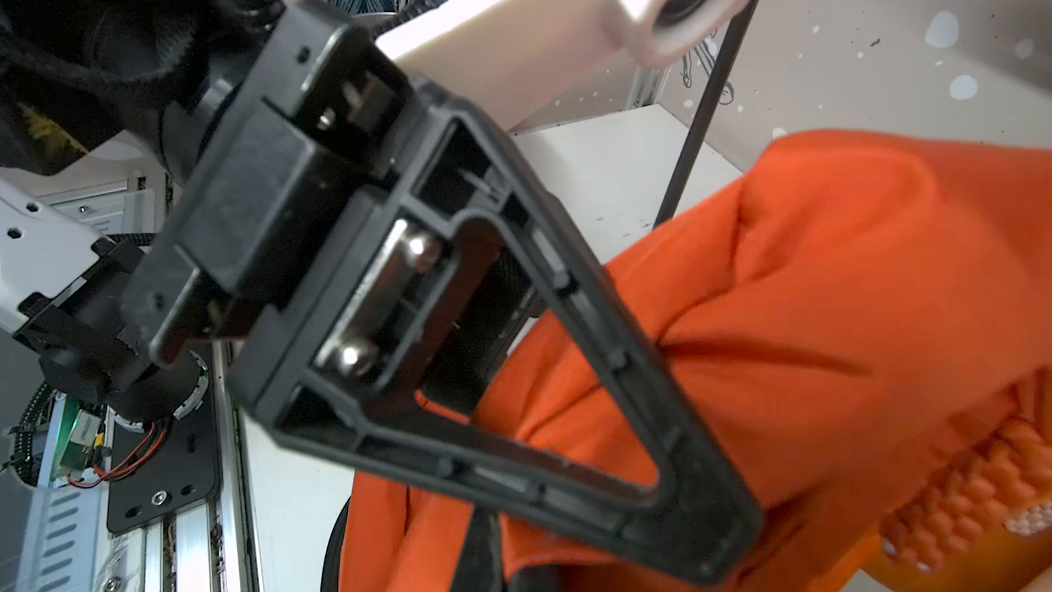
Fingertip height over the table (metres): 0.296
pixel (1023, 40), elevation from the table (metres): 0.260
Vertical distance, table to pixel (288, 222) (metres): 0.343
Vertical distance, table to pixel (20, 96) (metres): 0.322
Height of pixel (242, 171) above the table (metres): 0.347
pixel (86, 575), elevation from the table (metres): 0.000
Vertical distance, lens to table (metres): 0.400
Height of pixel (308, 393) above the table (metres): 0.324
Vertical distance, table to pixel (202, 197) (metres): 0.342
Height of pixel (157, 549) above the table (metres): 0.000
